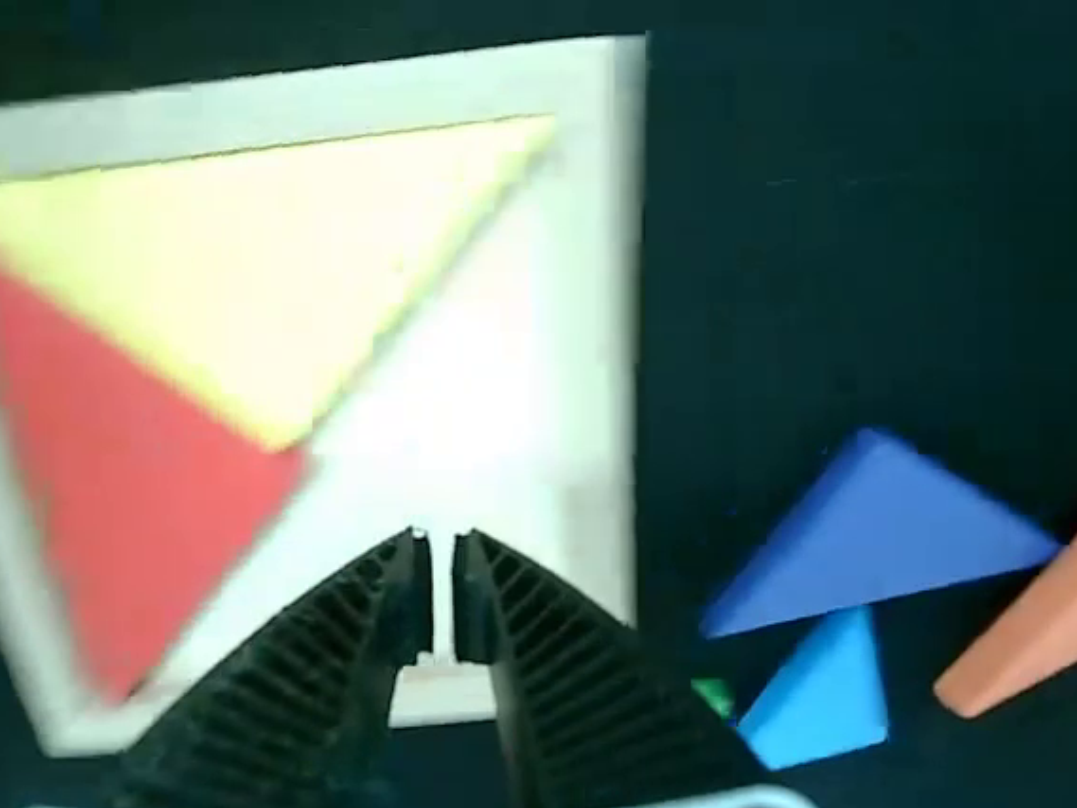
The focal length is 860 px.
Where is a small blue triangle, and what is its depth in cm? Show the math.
Location: (826, 691)
Endpoints: (752, 704), (881, 672)
Apparent span = √((881 - 752)² + (704 - 672)²) = 133 px
Physical span ≈ 2.7 cm
Distance from the camera = focal length · physical span / apparent span = 860 · 2.7 / 133 = 17.5 cm
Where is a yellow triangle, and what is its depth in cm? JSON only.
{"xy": [269, 265], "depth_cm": 14.1}
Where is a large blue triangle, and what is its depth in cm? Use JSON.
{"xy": [864, 532], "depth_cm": 16.1}
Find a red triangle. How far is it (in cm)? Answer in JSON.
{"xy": [99, 456], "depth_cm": 15.8}
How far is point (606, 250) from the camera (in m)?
0.143
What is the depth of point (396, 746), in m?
0.188
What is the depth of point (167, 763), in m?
0.086
